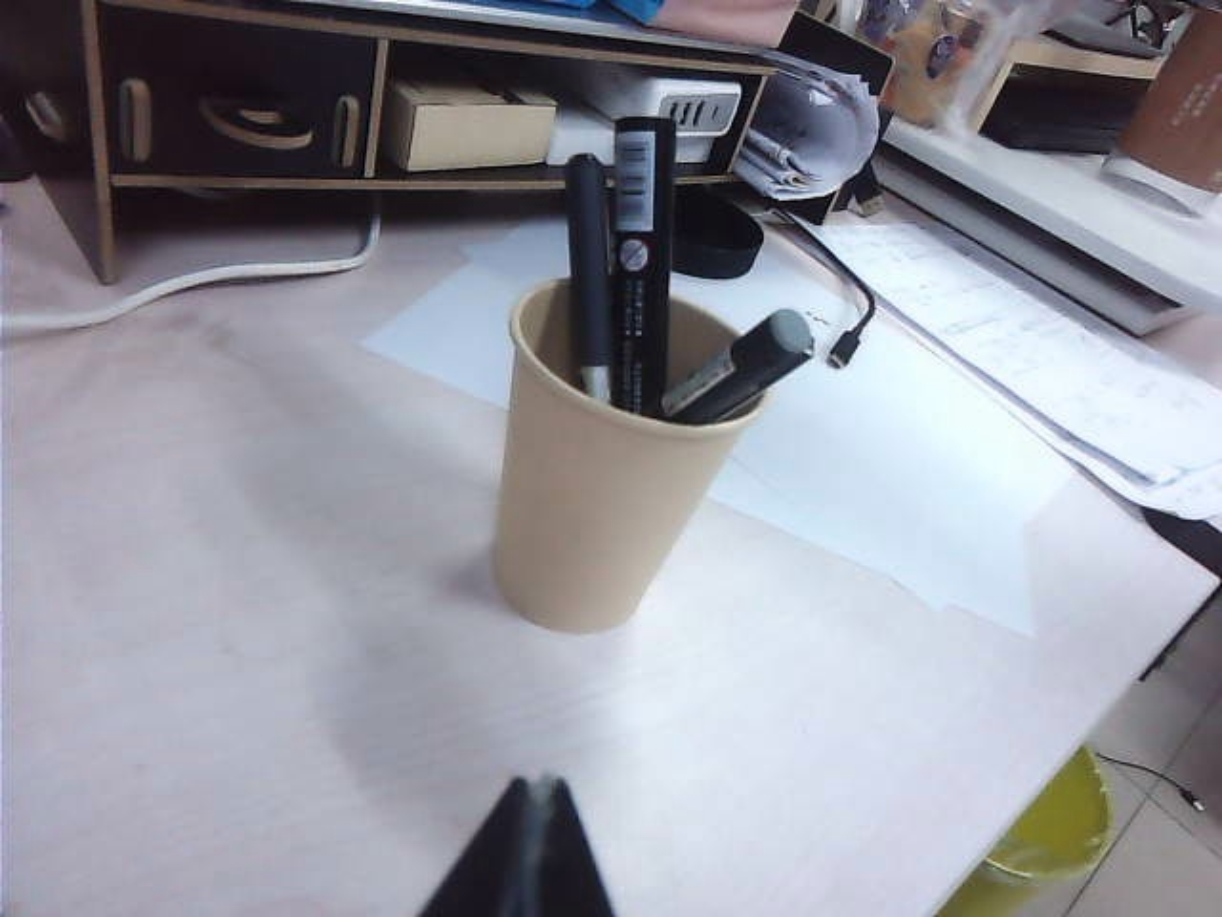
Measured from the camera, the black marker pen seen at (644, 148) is 21.7cm away.
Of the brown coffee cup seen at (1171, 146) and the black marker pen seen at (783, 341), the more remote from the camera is the brown coffee cup.
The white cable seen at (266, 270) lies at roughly 36.9cm from the camera.
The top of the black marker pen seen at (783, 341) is 12.3cm above the table.
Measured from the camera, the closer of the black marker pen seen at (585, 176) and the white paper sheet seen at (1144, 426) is the black marker pen.
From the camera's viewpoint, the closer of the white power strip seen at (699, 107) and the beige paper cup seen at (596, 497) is the beige paper cup.
